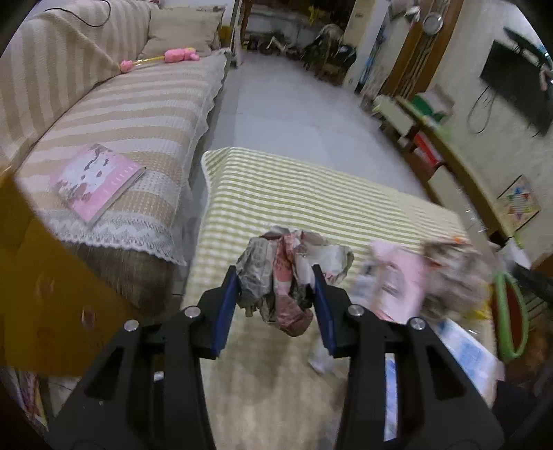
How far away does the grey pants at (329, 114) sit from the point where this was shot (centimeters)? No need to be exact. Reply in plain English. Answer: I can't tell, because I don't see any grey pants.
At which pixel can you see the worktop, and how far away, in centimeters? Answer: (277, 187), 28 cm
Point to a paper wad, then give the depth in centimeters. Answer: (290, 273), 11 cm
